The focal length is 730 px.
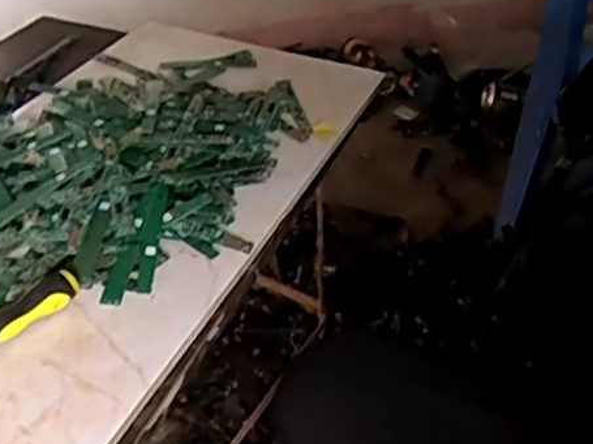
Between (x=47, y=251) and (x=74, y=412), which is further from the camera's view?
(x=47, y=251)

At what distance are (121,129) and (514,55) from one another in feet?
2.785

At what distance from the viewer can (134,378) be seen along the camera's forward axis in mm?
472

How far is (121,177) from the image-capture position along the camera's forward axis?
0.568m

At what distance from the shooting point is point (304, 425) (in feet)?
1.563

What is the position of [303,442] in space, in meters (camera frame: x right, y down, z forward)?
(0.005, 0.142, 0.476)

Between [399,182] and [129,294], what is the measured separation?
2.455ft

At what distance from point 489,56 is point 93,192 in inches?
34.82

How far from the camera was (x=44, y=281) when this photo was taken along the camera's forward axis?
509mm

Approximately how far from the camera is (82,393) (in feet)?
1.520

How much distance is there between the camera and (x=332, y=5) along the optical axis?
1393 mm

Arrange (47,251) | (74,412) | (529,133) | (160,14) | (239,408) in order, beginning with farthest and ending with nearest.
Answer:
1. (160,14)
2. (239,408)
3. (529,133)
4. (47,251)
5. (74,412)

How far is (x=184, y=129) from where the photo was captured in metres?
0.615

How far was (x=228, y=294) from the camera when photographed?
53.5 cm

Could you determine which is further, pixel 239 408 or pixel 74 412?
pixel 239 408

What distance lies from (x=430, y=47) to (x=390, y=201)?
37.0 cm

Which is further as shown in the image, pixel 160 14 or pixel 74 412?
pixel 160 14

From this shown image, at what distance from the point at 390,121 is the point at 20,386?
948mm

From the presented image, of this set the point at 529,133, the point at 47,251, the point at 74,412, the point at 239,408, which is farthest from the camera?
the point at 239,408

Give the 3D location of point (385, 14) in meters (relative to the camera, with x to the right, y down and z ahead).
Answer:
(0.169, -0.395, 1.374)

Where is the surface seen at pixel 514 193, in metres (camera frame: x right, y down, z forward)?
(0.269, -0.035, 0.879)

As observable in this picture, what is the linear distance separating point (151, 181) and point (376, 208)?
0.642m

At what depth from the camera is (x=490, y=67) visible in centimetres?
124.8
